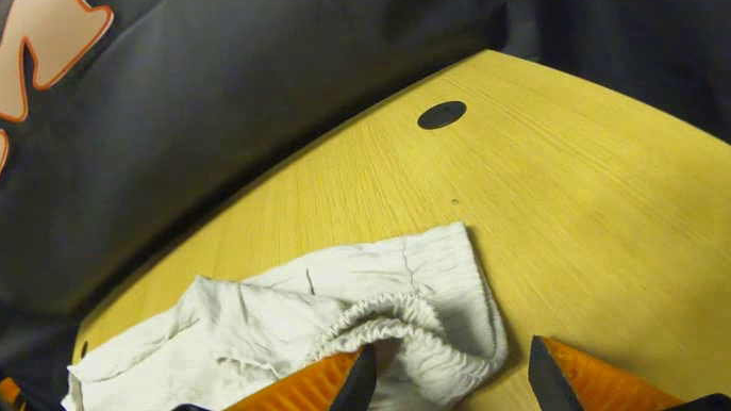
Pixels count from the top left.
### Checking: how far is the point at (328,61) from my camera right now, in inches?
Maybe 14.6 inches.

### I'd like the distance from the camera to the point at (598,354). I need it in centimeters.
About 10.9 centimeters.

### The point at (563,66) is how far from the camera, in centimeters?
I'd say 44.3 centimeters.

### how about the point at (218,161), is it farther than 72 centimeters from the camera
no

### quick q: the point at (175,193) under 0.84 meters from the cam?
yes

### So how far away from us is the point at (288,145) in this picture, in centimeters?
Its depth is about 42.8 centimeters.

